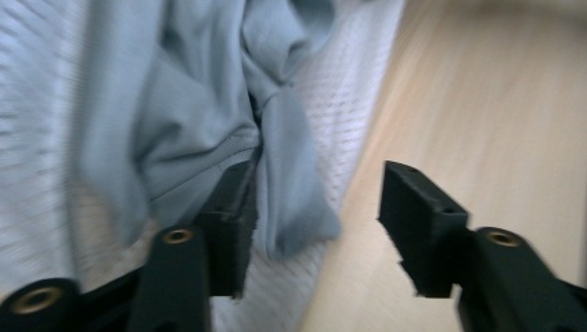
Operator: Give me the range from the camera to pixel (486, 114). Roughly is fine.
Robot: The range from the camera to pixel (486, 114) is 20 centimetres.
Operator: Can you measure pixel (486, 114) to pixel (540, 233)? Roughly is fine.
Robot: The segment joining pixel (486, 114) and pixel (540, 233) has a length of 8 centimetres.
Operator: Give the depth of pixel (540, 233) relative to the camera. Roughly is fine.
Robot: The camera is separated from pixel (540, 233) by 17 centimetres.
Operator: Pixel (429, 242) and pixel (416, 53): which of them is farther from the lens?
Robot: Between pixel (416, 53) and pixel (429, 242), the one that lies farther from the camera is pixel (416, 53).
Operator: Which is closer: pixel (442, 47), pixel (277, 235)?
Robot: Comparing pixel (442, 47) with pixel (277, 235), the nearer to the camera is pixel (277, 235).
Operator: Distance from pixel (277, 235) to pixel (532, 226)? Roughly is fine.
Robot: The 3D distance between pixel (532, 226) and pixel (277, 235) comes to 15 centimetres.
